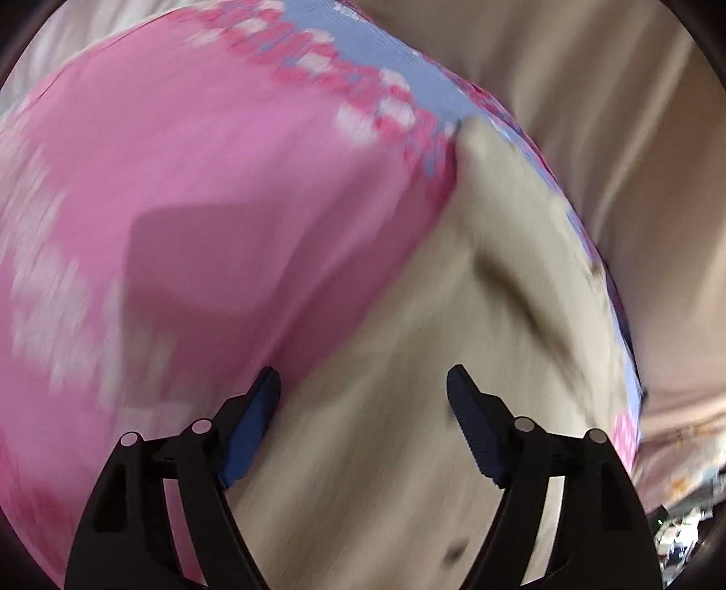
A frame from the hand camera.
1. What's the range from the camera to the surface at (x=564, y=173)? Say it as you would aloud.
thirty-seven centimetres
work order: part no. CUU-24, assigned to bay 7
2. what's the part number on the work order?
CUU-24
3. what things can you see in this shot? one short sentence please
a beige piece of cloth or clothing lies on a pink patterned fabric, with more beige fabric behind it and two black gripper fingers in front.
4. quick q: the surface at (x=225, y=335) under 19 centimetres from the cam? Reply YES or NO.
YES
5. Of the surface at (x=552, y=127) and the surface at (x=128, y=204), which lies nearer to the camera?
the surface at (x=128, y=204)
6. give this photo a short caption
gripper reaching over crumpled fabric
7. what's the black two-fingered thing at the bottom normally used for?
gripping and picking things up
8. Which one is closer up, the surface at (x=424, y=367) or the pink bedspread at (x=182, y=204)?
the pink bedspread at (x=182, y=204)
